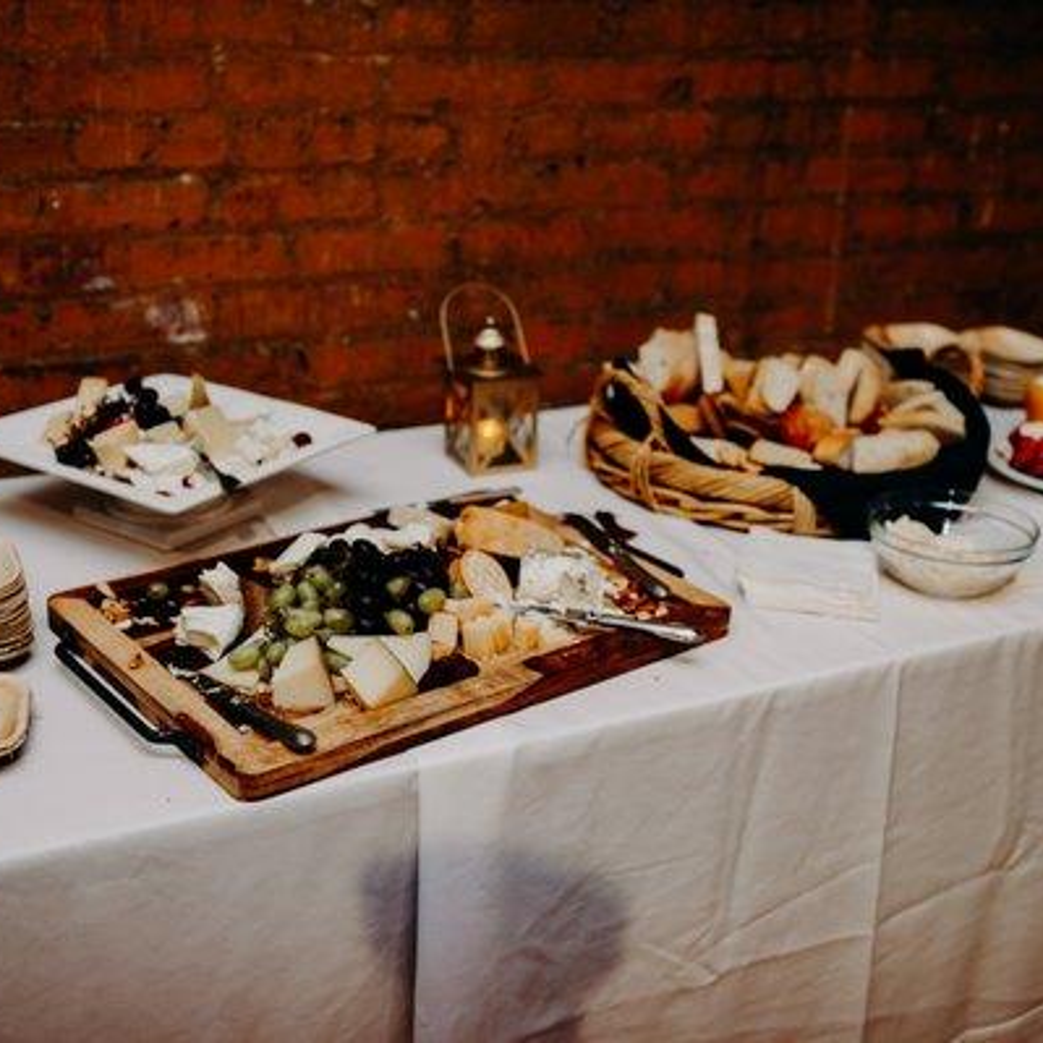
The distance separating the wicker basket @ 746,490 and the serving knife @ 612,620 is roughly 0.27 meters.
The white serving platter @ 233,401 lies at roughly 1.60 meters from the camera.
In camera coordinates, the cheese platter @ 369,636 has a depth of 1.22 meters.
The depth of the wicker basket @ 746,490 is 1.45 meters.
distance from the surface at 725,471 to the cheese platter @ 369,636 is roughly 0.43 meters
